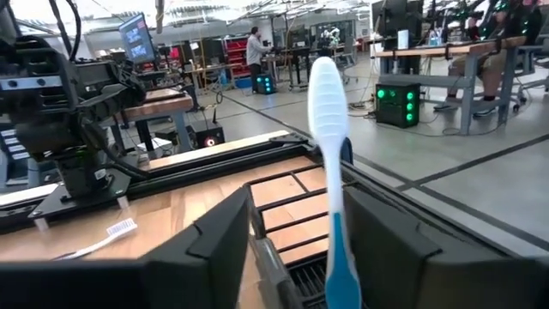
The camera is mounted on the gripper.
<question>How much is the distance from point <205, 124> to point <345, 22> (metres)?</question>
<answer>approx. 4.24 m</answer>
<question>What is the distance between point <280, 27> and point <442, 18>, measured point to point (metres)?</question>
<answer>approx. 3.23 m</answer>
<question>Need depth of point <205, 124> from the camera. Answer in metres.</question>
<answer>approx. 2.49 m</answer>
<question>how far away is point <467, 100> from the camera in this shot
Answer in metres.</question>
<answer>approx. 2.64 m</answer>
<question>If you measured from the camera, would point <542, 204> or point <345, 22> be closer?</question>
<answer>point <542, 204></answer>
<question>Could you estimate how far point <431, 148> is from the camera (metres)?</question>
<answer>approx. 2.49 m</answer>
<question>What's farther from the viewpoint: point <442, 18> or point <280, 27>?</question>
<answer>point <280, 27></answer>
